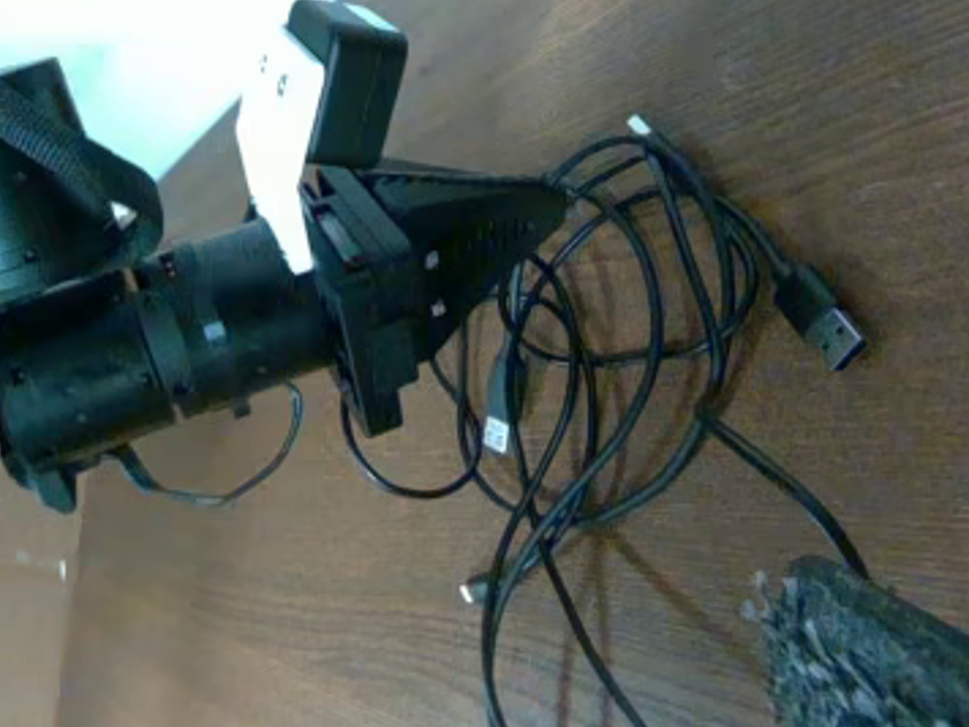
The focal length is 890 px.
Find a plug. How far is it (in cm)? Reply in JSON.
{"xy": [809, 303], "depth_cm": 24.6}
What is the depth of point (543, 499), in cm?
33.6
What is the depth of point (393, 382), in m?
0.276
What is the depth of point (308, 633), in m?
0.482
